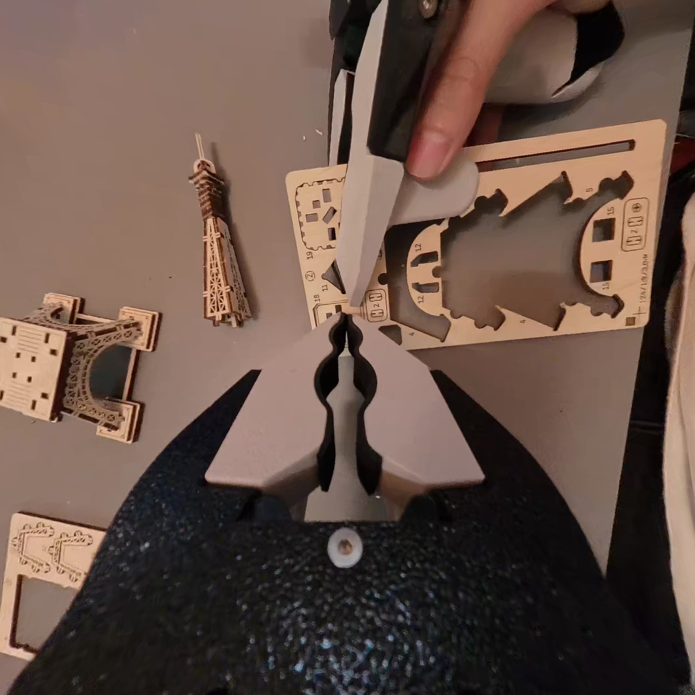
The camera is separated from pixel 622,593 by 18.1 cm.
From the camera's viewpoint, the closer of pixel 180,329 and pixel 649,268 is pixel 649,268.
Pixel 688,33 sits 14.7 cm from the camera.
